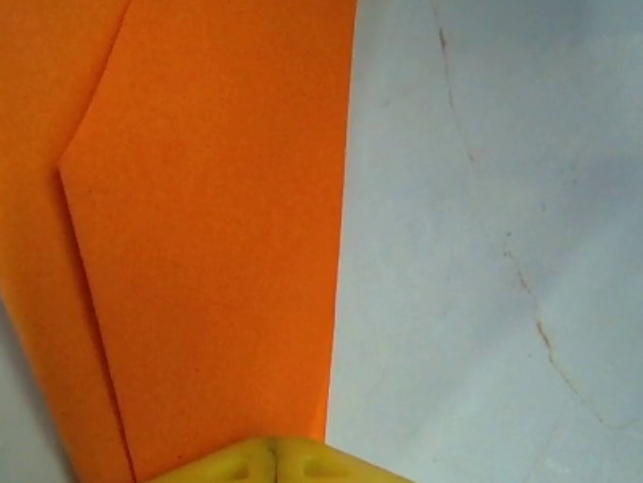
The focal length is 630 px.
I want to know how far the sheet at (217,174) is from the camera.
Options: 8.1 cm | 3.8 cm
8.1 cm
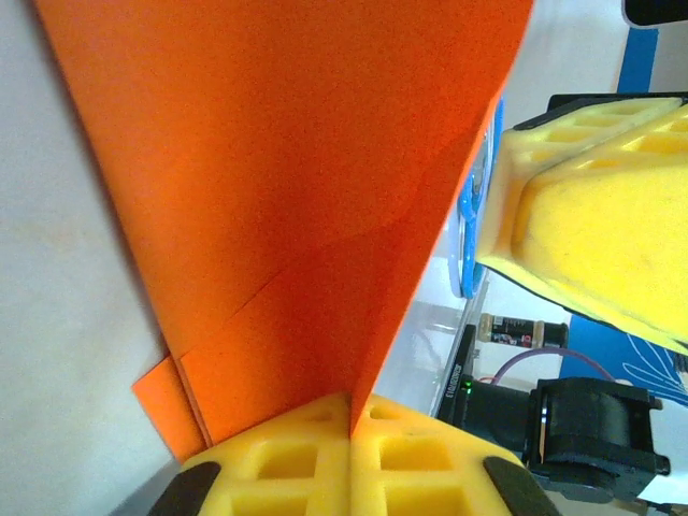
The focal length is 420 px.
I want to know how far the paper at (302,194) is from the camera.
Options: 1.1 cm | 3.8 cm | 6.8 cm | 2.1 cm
6.8 cm
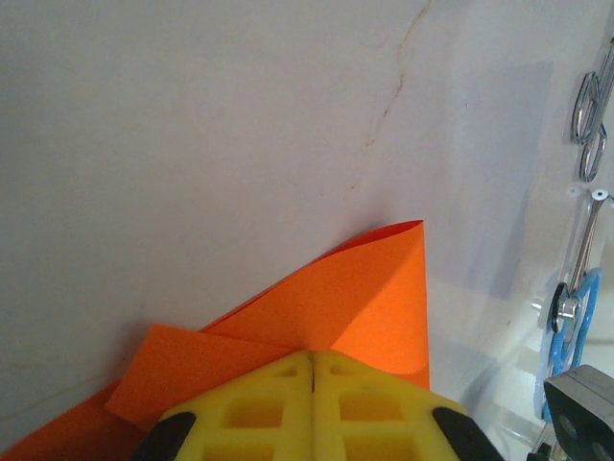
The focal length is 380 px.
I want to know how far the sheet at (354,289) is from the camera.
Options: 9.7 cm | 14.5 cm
9.7 cm
